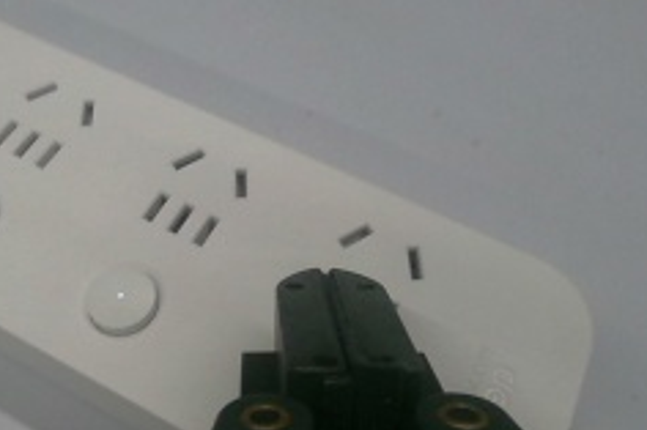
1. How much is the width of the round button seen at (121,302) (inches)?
0.6 inches
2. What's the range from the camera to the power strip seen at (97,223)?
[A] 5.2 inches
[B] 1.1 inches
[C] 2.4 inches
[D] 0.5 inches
[A] 5.2 inches
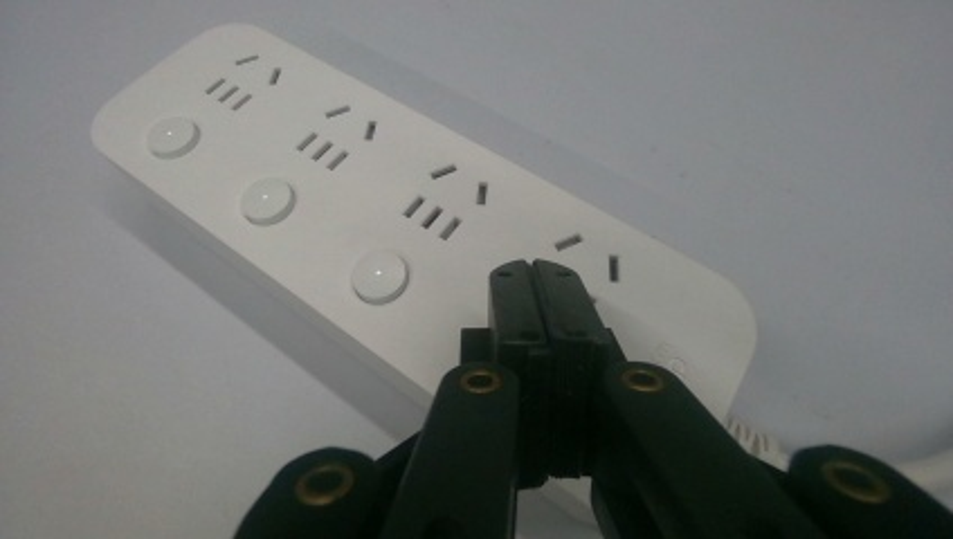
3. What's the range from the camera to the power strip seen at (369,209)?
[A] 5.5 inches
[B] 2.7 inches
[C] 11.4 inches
[A] 5.5 inches
